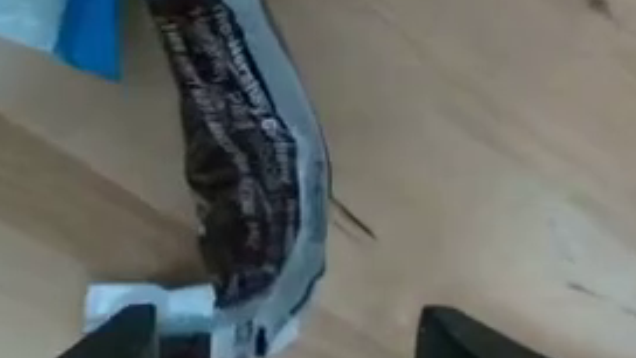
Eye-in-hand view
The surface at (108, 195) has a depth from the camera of 14.1 cm.
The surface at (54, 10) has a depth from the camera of 12.2 cm.
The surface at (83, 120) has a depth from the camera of 13.7 cm.
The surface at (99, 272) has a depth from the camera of 14.4 cm.
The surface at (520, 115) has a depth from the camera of 15.0 cm.
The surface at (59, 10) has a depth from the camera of 12.2 cm.
